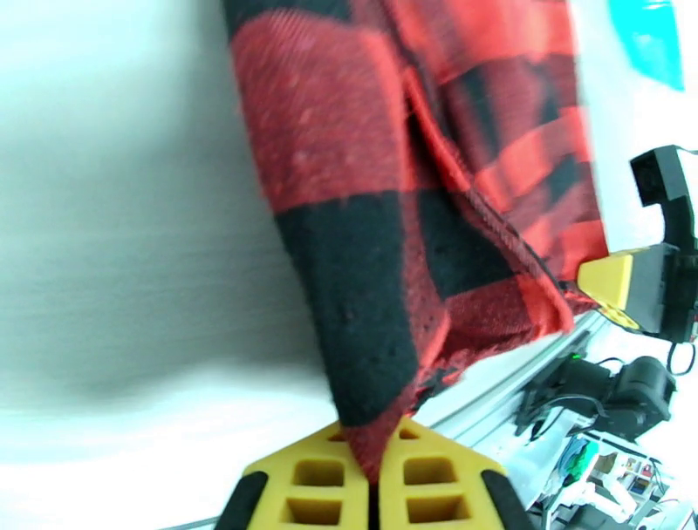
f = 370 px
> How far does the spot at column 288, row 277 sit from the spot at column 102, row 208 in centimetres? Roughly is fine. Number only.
7
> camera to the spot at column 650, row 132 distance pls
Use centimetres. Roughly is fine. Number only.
46
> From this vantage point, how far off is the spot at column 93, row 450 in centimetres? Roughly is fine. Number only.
8
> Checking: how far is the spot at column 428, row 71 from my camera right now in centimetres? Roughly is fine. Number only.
13
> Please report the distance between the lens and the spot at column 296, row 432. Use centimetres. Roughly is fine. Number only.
14
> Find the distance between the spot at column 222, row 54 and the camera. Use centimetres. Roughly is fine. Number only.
9
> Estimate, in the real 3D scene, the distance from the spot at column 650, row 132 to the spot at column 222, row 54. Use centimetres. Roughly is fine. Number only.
70
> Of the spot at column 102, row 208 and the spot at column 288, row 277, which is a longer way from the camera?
spot at column 288, row 277
